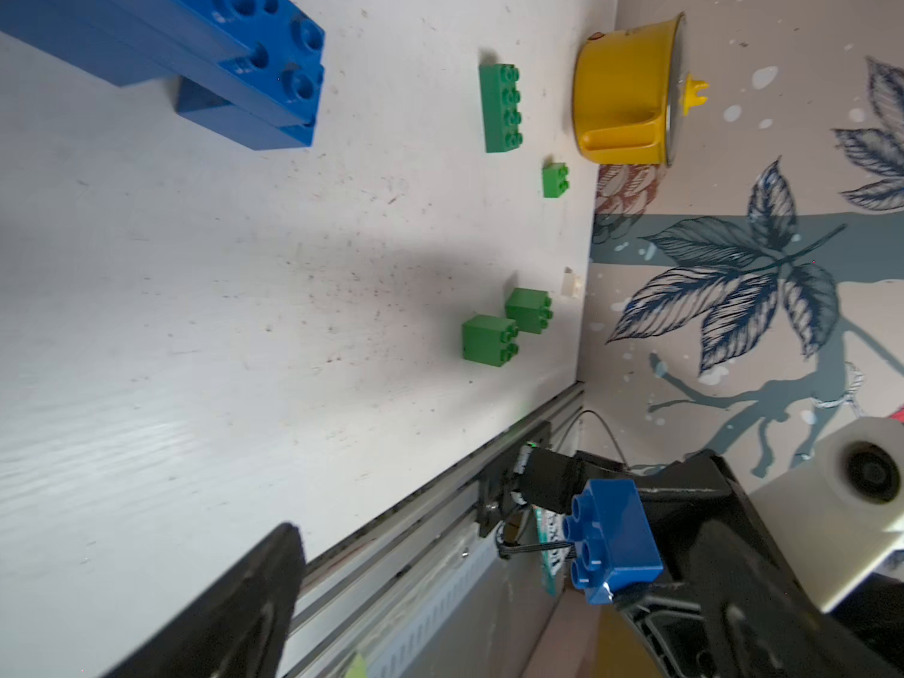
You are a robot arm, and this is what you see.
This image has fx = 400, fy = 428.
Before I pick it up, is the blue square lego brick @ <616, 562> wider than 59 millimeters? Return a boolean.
False
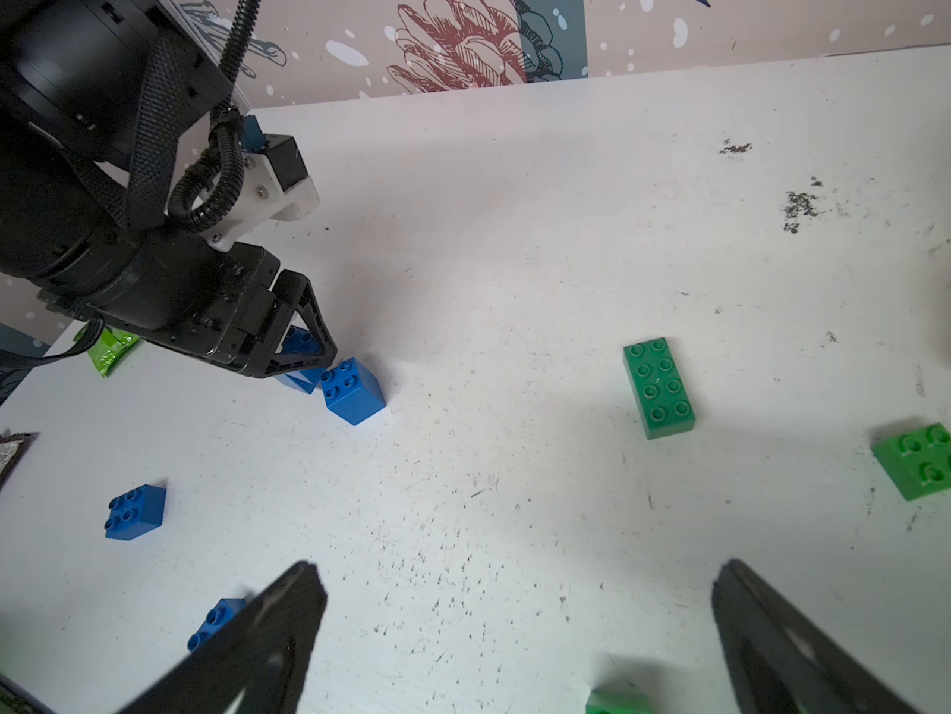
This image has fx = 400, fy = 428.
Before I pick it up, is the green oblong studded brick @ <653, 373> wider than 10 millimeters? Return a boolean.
True
